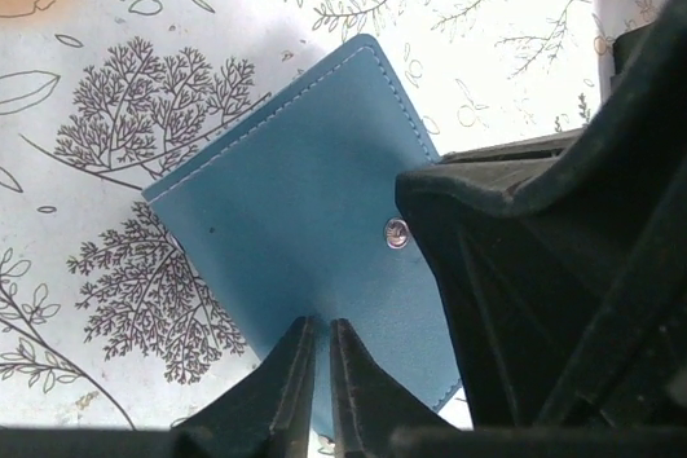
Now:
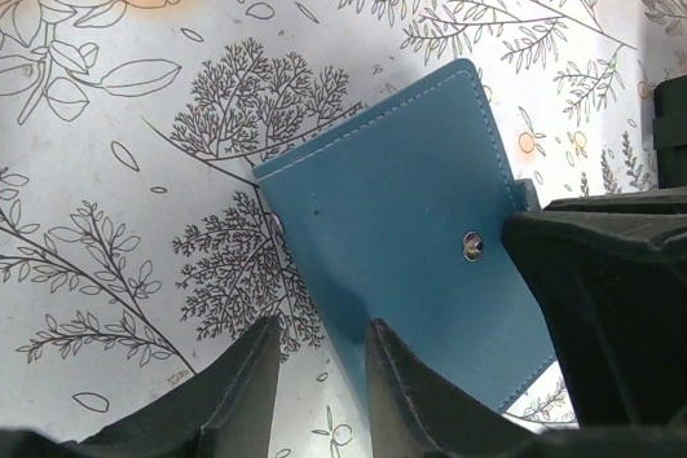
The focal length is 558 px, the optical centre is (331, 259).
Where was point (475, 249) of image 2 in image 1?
[399, 236]
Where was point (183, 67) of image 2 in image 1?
[61, 77]
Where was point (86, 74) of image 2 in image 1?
out of view
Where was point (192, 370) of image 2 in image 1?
[103, 390]
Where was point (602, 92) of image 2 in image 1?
[552, 53]
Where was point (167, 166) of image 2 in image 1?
[54, 183]
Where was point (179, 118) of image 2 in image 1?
[62, 131]
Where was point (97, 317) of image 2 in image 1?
out of view
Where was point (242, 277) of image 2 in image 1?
[150, 290]
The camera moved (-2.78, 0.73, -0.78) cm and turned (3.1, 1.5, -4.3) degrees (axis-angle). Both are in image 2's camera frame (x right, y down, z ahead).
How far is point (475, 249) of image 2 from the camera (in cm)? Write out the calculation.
Match in image 1: (399, 236)
Lens distortion: small
Corrected for the turn = (399, 236) rotated by (-3.1, -1.5, 4.3) degrees = (385, 271)
Shift in x = 385 − 475 = -90 px
Pixels from centre = 385 − 331 = 54 px
Depth = (focal length × move right − pixels from centre × move ahead) / shift = (558 × (-2.78) − 54 × (-0.78)) / (-90) = (-1551.24 − (-42.12)) / (-90) = -1509.12 / (-90) = 16.8 cm
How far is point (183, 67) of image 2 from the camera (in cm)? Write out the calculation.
Match in image 1: (61, 77)
Lens distortion: small
Corrected for the turn = (61, 77) rotated by (-3.1, -1.5, 4.3) degrees = (61, 88)
Shift in x = 61 − 183 = -122 px
Pixels from centre = 61 − 331 = -270 px
Depth = (focal length × move right − pixels from centre × move ahead) / shift = (558 × (-2.78) − (-270) × (-0.78)) / (-122) = (-1551.24 − 210.6) / (-122) = -1761.84 / (-122) = 14.4 cm
